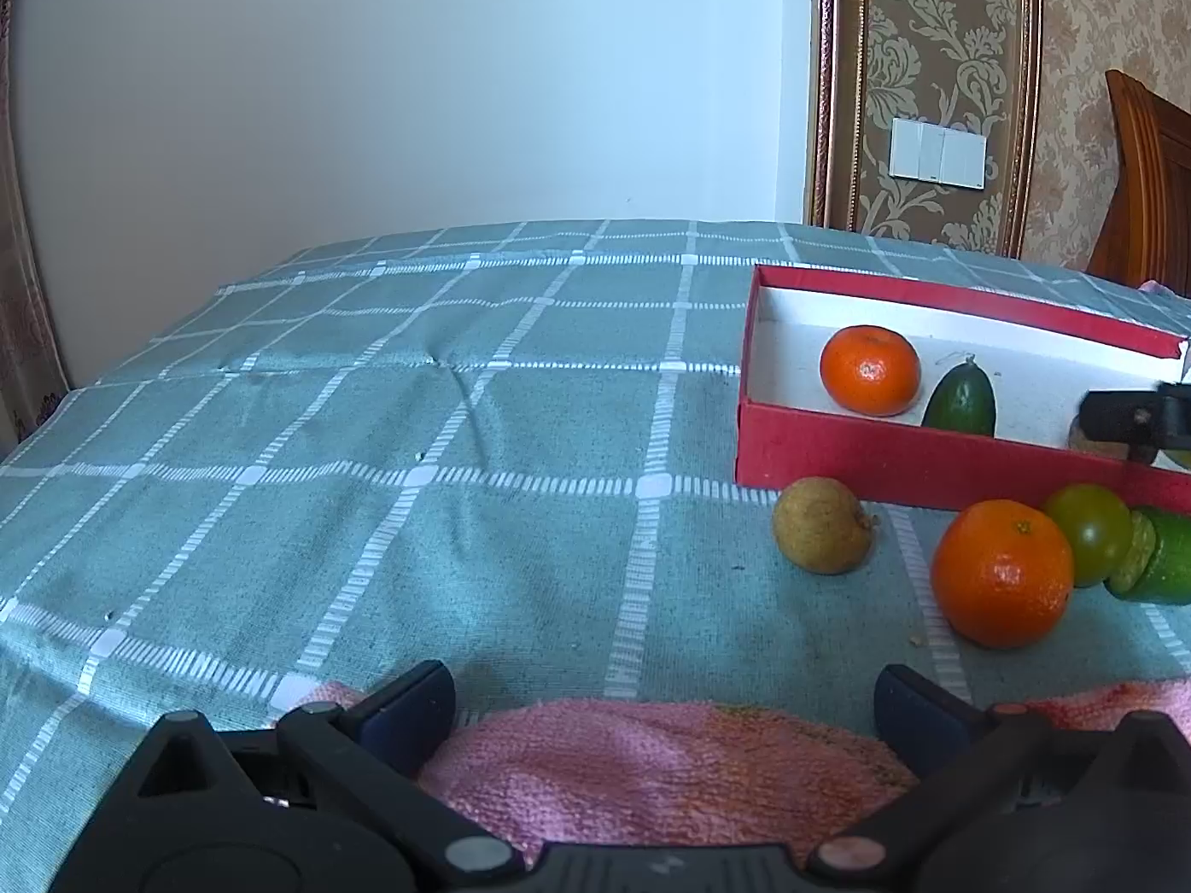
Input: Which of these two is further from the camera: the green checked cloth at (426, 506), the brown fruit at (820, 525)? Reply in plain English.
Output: Between the green checked cloth at (426, 506) and the brown fruit at (820, 525), the greater distance from the camera belongs to the green checked cloth.
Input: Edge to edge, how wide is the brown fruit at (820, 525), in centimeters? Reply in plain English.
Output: In reality, the brown fruit at (820, 525) is 2.8 cm wide.
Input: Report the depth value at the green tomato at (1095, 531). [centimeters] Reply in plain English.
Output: The green tomato at (1095, 531) lies at roughly 17.0 cm from the camera.
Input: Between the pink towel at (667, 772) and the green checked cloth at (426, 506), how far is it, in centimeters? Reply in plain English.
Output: From the green checked cloth at (426, 506) to the pink towel at (667, 772) it is 14.4 cm.
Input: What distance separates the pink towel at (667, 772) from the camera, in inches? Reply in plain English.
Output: From the lens, the pink towel at (667, 772) is about 4.5 in away.
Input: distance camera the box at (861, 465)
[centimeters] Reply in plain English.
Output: The distance between the lens and the box at (861, 465) is 21.1 cm.
